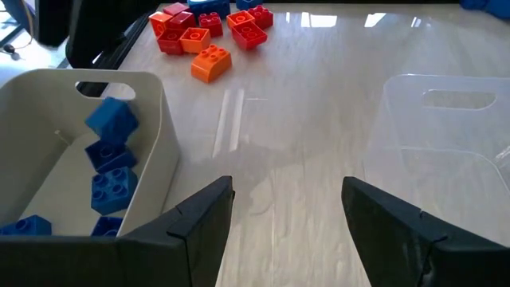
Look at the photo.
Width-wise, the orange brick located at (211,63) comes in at 2.1 in.
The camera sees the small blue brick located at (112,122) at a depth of 8.7 in.
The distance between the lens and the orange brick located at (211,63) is 12.7 in.
